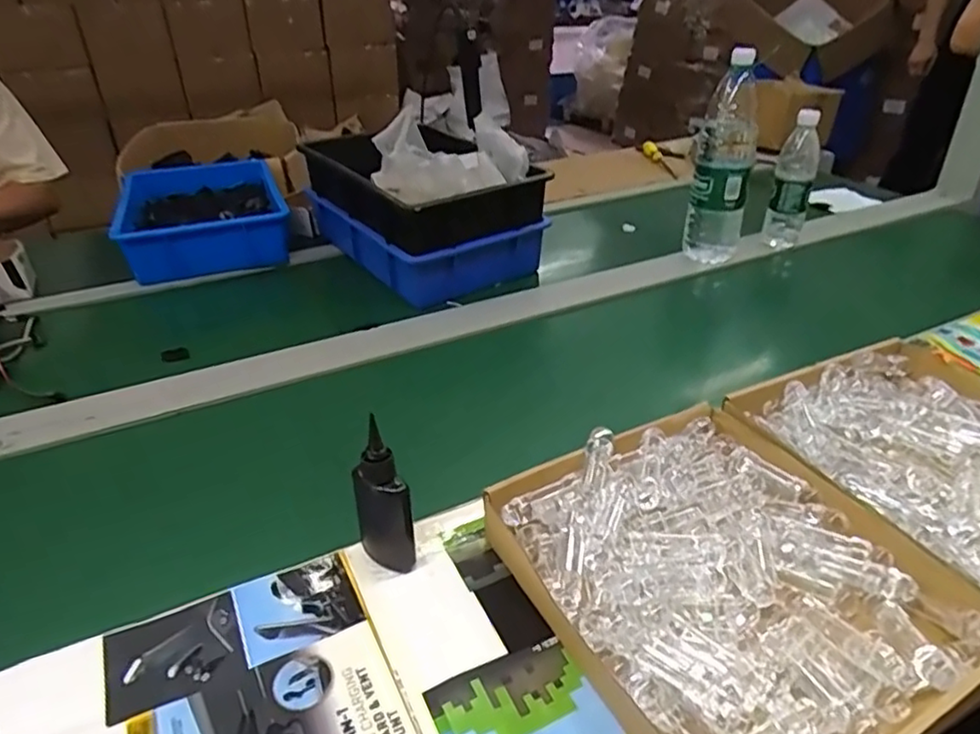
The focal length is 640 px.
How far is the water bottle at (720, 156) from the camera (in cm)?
103.1
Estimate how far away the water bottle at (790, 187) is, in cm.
108.0
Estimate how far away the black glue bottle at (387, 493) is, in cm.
52.7
